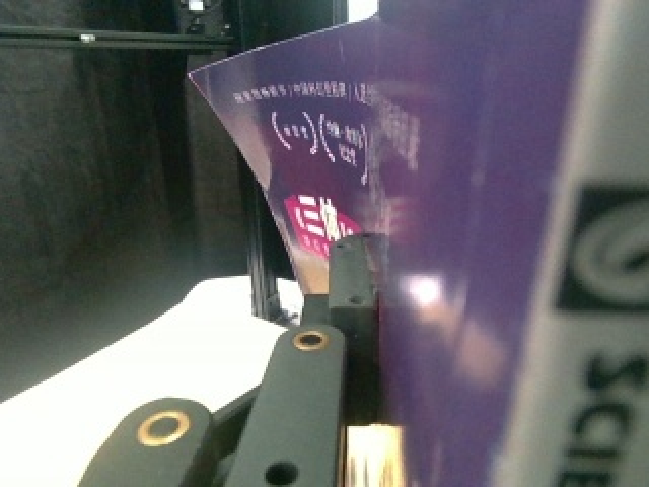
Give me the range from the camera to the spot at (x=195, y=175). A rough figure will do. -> 62 inches.
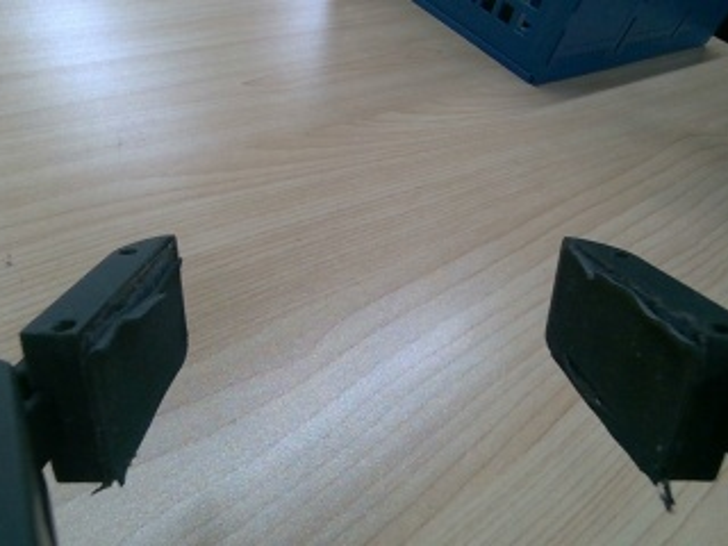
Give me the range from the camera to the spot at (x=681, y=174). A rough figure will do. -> 12 inches.
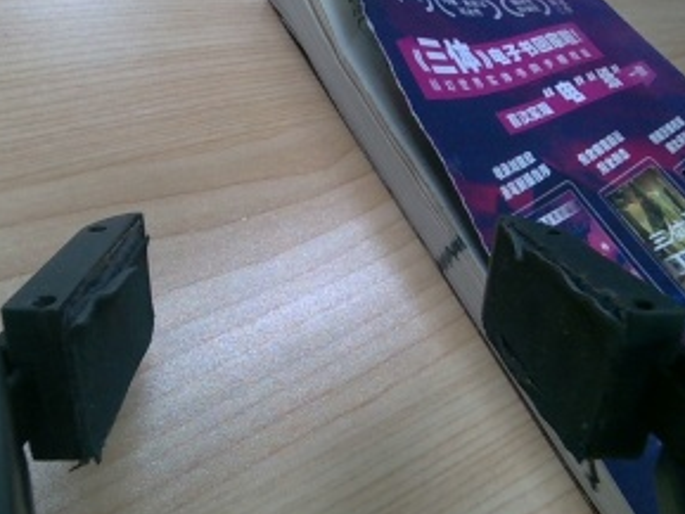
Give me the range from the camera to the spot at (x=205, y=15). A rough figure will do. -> 7 inches.
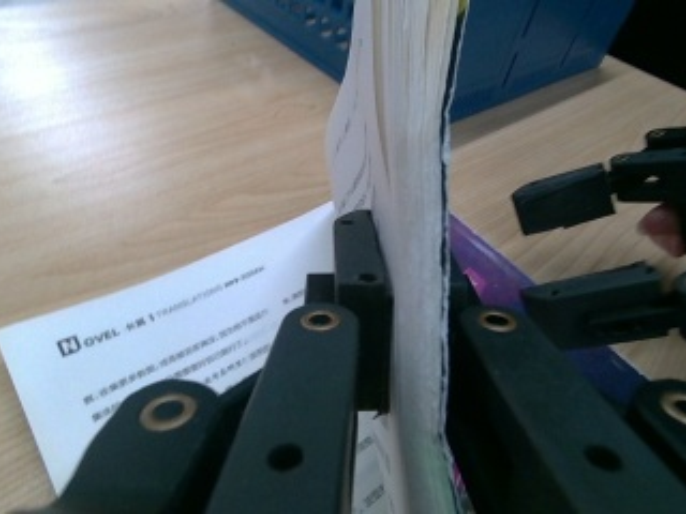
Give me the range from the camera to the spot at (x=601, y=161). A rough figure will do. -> 12 inches.
